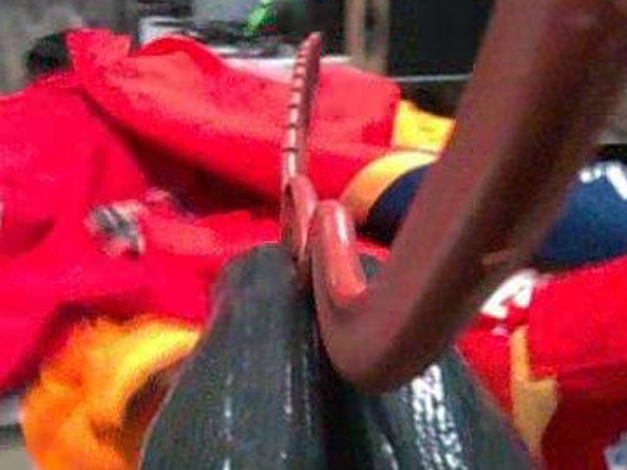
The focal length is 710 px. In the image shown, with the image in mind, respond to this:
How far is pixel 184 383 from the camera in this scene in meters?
0.067

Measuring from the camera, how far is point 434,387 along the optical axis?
0.214 feet

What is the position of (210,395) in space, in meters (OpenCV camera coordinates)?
(-0.009, 0.014, 0.064)

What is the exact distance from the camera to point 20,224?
476 mm

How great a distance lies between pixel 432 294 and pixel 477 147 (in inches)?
0.45

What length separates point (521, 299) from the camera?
1.018 ft

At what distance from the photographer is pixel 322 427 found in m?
0.065

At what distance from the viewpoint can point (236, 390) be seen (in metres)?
0.064

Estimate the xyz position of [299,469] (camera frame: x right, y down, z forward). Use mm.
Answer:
(-1, 19, 60)

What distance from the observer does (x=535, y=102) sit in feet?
0.158

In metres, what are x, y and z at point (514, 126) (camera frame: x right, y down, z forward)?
(0.014, -0.007, 0.049)

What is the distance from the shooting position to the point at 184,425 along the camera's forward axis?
6.2 centimetres

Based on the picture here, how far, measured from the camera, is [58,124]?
583 mm
